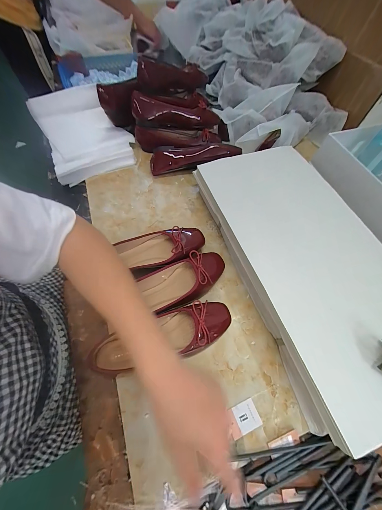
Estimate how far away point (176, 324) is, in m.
0.318
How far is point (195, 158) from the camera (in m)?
0.520
